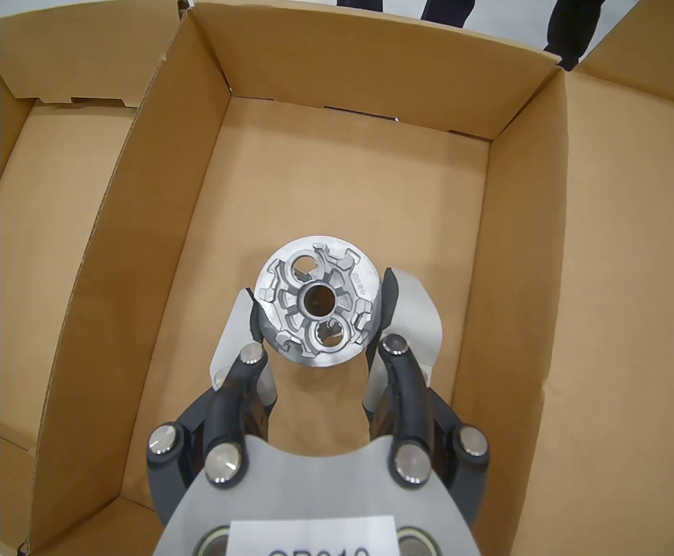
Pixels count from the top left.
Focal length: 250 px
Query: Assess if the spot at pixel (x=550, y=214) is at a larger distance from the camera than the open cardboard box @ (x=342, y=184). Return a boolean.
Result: False
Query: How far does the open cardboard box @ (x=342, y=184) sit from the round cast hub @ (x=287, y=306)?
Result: 11.5 cm.
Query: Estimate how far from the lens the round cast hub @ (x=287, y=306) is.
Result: 10.9 cm.
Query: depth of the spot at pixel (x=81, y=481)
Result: 13.0 cm.
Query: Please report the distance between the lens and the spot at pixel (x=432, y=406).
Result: 7.2 cm.
